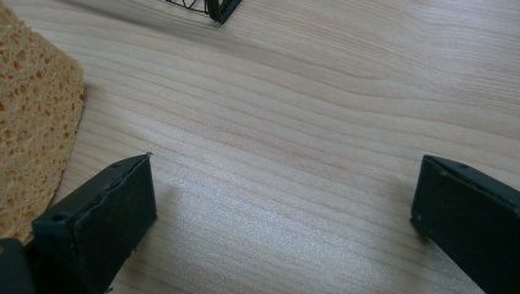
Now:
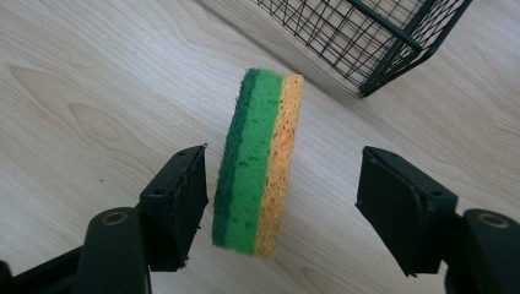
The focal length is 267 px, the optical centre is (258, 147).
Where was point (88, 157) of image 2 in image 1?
out of view
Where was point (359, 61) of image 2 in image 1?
out of view
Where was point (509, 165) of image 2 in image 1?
[473, 63]
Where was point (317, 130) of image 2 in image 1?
[151, 77]
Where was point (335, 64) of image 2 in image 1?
[170, 0]
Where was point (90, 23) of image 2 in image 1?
out of view
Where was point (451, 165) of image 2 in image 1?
[385, 80]
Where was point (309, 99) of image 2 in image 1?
[138, 43]
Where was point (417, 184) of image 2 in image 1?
on the gripper
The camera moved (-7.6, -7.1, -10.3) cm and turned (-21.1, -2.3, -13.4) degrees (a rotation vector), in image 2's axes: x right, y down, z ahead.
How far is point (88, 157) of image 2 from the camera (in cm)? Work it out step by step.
Match in image 1: out of view, so can't triangulate
Depth ≈ 19.9 cm
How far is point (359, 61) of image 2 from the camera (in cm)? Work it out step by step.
Match in image 1: out of view, so can't triangulate
Depth ≈ 21.1 cm
